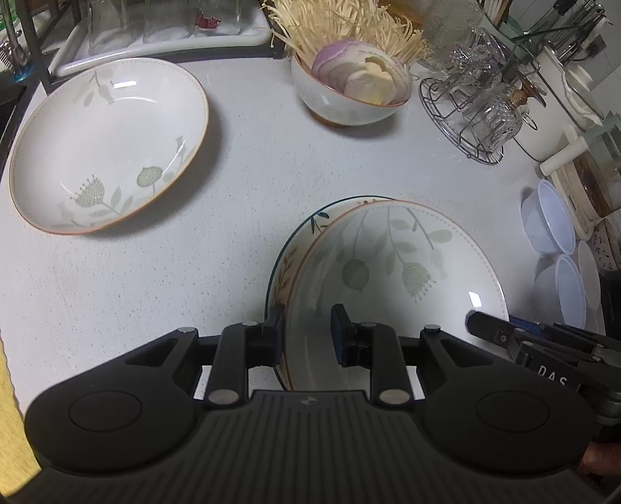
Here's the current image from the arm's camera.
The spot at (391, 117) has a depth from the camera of 31.4 cm.
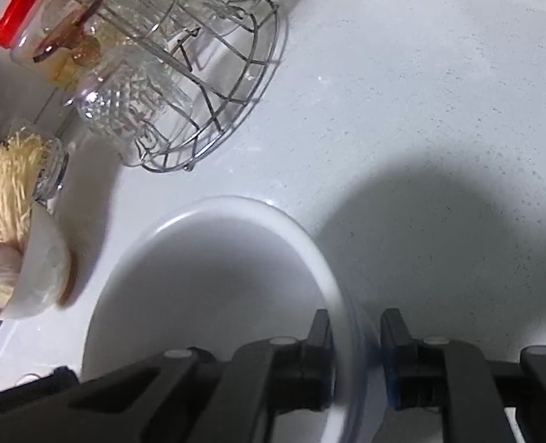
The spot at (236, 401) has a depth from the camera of 7.4 cm.
